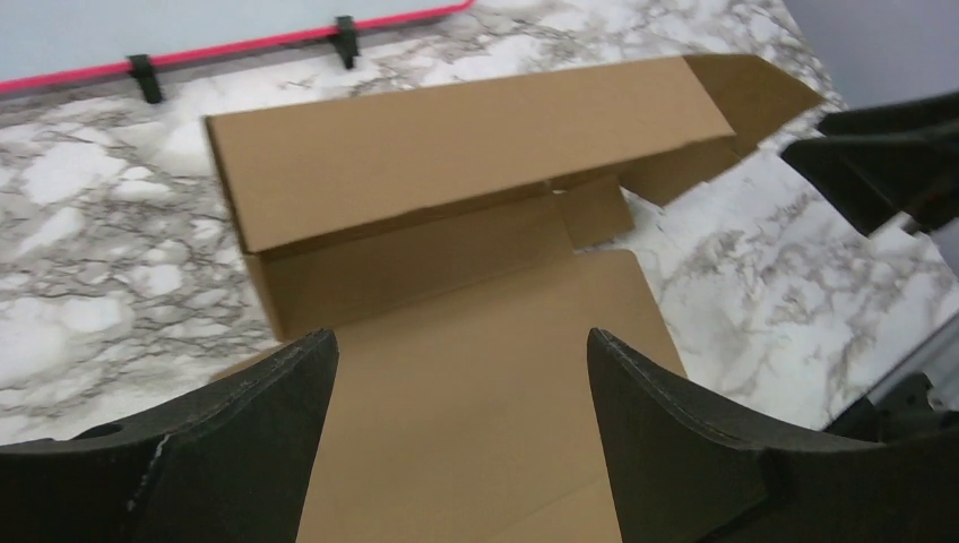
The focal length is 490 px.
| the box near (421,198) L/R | Left |
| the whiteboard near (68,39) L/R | Left |
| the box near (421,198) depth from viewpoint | 0.21 metres |
